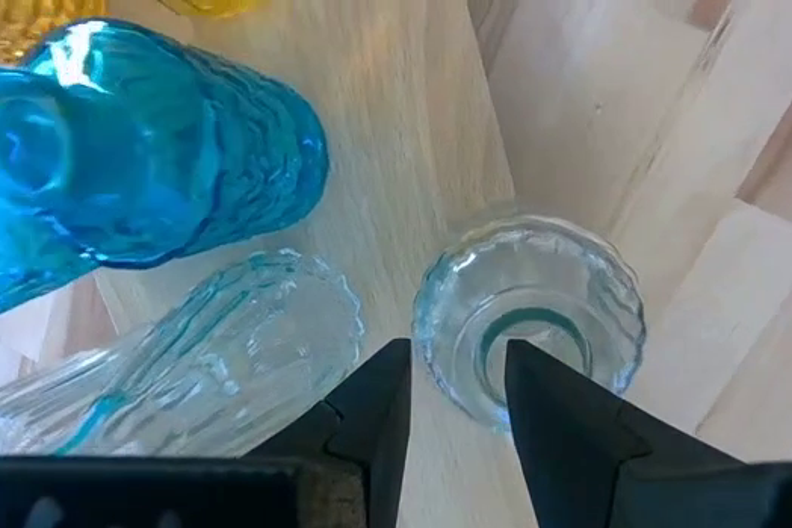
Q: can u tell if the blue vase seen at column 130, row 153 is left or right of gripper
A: My answer: left.
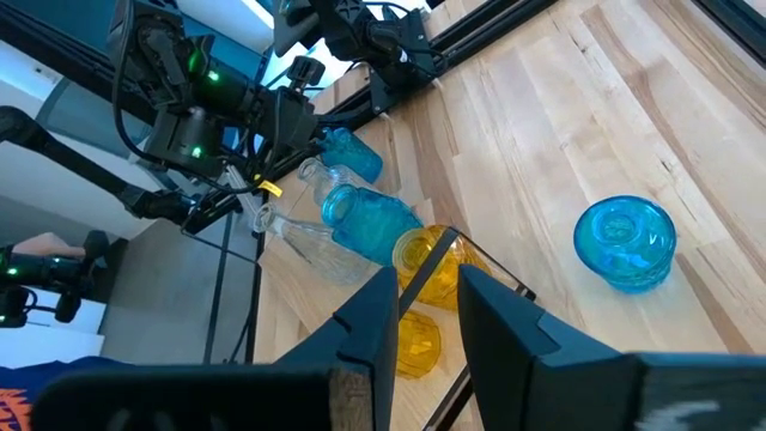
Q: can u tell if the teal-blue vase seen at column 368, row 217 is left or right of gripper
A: My answer: left.
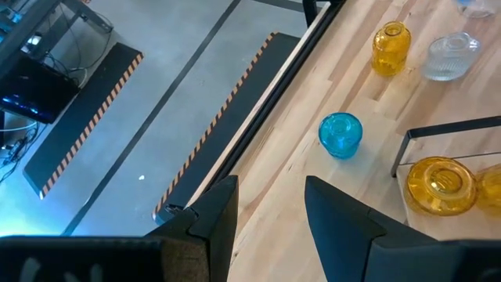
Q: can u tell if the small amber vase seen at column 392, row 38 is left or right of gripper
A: My answer: right.
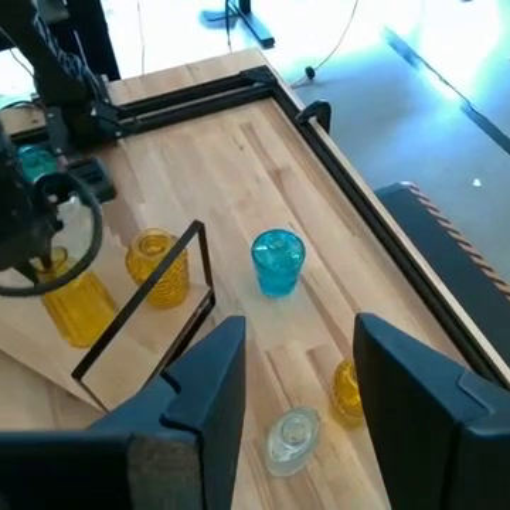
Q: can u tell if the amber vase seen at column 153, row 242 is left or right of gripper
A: My answer: left.
